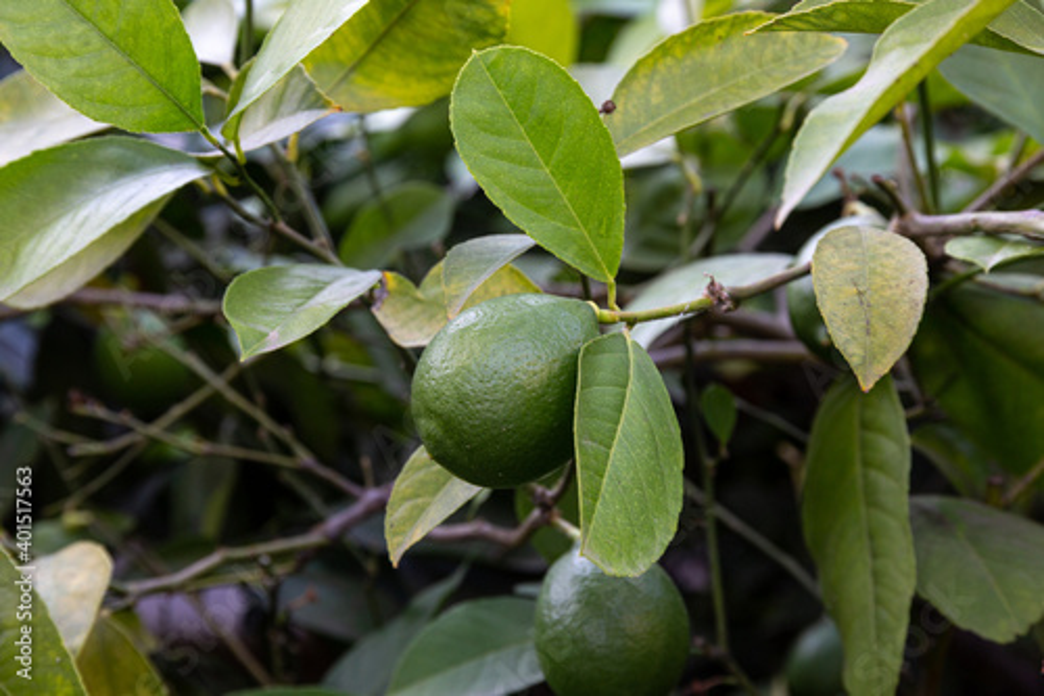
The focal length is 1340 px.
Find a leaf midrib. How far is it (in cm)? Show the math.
Position in the image: (548, 170)
Edges: (479, 59), (610, 276)
Size in pixels = sqrt((610 - 479)^2 + (276 - 59)^2) = 253 px
Physical size: about 6.9 cm
Distance = focal length * physical size / size in pixels = 1340 * 6.9 / 253 = 36.5 cm
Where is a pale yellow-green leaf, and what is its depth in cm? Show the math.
Position in the image: (869, 295)
Edges: (863, 228), (869, 389)
Size in pixels = sqrt((869 - 863)^2 + (389 - 228)^2) = 161 px
Physical size: about 4.4 cm
Distance = focal length * physical size / size in pixels = 1340 * 4.4 / 161 = 36.6 cm
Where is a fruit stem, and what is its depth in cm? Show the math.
Position in the image: (704, 299)
Edges: (600, 320), (811, 268)
Size in pixels = sqrt((811 - 600)^2 + (320 - 268)^2) = 217 px
Physical size: about 6.1 cm
Distance = focal length * physical size / size in pixels = 1340 * 6.1 / 217 = 37.7 cm
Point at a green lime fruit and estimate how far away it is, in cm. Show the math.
Position in the image: (502, 387)
Edges: (456, 475), (554, 297)
Size in pixels = sqrt((554 - 456)^2 + (475 - 297)^2) = 203 px
Physical size: about 5.3 cm
Distance = focal length * physical size / size in pixels = 1340 * 5.3 / 203 = 35.0 cm
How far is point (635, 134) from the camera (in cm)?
41.0
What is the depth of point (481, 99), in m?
0.355
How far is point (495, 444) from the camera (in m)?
0.351
